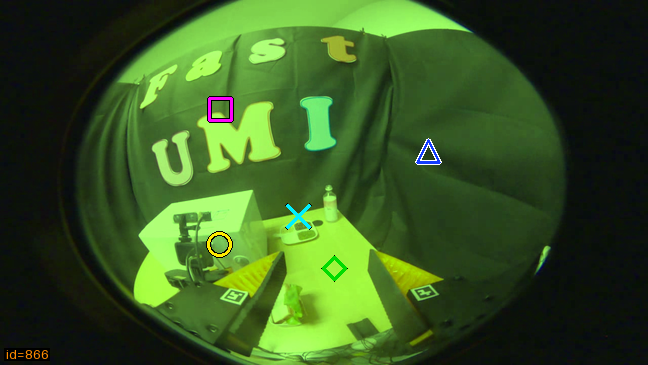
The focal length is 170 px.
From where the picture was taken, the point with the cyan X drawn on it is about eighty-three centimetres away.
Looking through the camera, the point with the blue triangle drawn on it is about sixty centimetres away.
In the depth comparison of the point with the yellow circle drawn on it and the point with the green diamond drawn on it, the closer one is the point with the yellow circle drawn on it.
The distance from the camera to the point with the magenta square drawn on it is fifty-seven centimetres.
